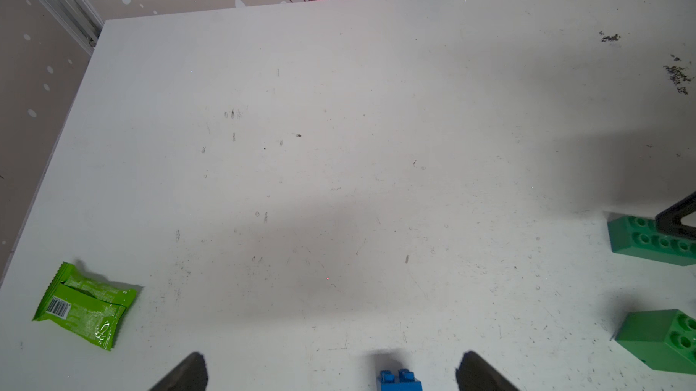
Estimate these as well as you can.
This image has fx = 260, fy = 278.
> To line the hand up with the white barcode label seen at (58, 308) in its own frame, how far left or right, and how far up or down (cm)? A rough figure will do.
The alignment correction needed for the white barcode label seen at (58, 308) in gripper coordinates is 26 cm to the left and 10 cm down.
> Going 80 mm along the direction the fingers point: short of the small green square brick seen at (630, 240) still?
yes
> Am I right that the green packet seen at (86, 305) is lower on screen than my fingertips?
No.
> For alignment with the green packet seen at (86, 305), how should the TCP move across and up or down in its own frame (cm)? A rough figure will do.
Aligning the claw with the green packet seen at (86, 305) in the tool frame takes 23 cm to the left and 9 cm down.
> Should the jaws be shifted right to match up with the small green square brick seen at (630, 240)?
yes
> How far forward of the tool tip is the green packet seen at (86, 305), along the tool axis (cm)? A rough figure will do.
That'd be 12 cm.
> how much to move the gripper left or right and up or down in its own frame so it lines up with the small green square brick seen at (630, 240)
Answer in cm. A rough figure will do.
The gripper should go 29 cm to the right and 4 cm down.
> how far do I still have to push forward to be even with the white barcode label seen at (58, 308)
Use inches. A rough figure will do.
Roughly 5 in.
